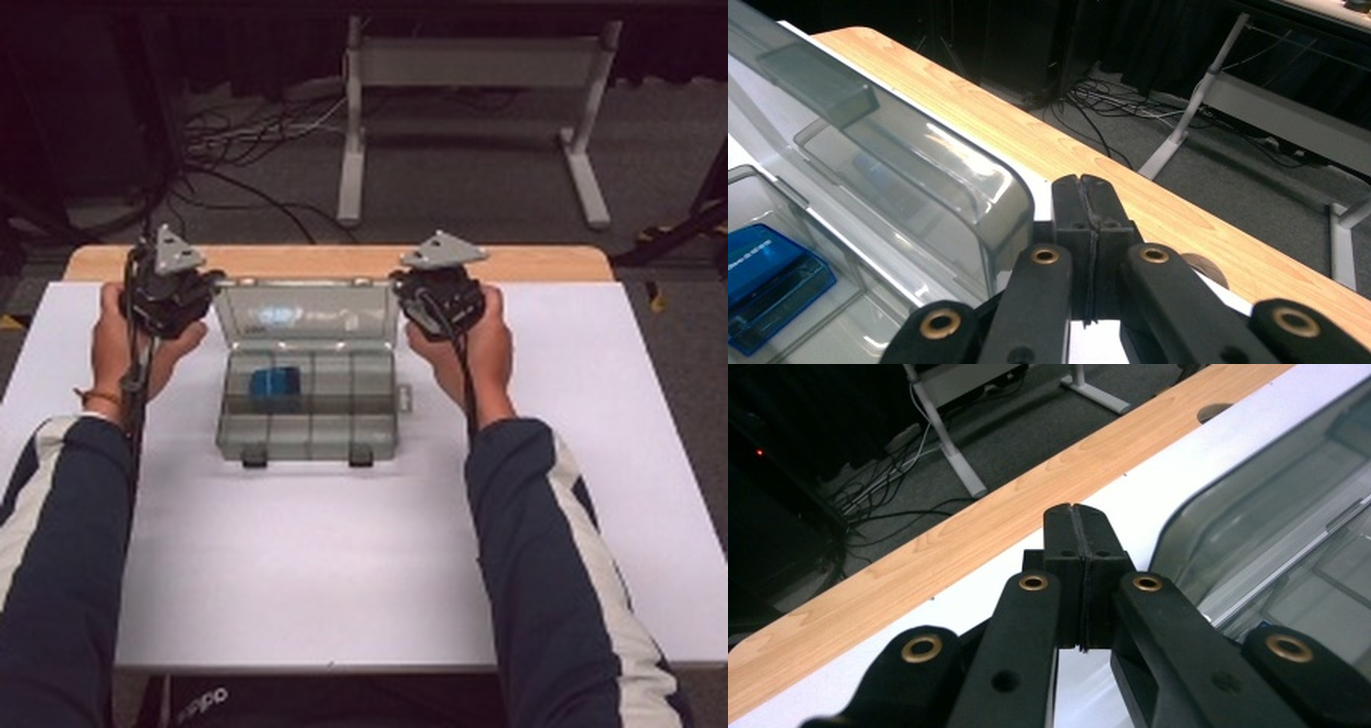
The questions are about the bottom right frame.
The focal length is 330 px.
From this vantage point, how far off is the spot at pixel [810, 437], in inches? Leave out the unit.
61.9
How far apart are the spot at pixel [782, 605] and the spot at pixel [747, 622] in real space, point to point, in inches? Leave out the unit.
10.5
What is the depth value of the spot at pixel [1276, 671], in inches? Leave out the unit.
2.1
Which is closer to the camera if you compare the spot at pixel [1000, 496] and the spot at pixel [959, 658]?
spot at pixel [959, 658]
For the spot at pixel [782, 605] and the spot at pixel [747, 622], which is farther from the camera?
spot at pixel [782, 605]
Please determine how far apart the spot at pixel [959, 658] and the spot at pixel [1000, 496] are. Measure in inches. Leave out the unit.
12.0
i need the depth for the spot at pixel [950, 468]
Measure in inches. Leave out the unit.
62.1
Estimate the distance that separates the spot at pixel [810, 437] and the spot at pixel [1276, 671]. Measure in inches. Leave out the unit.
78.9
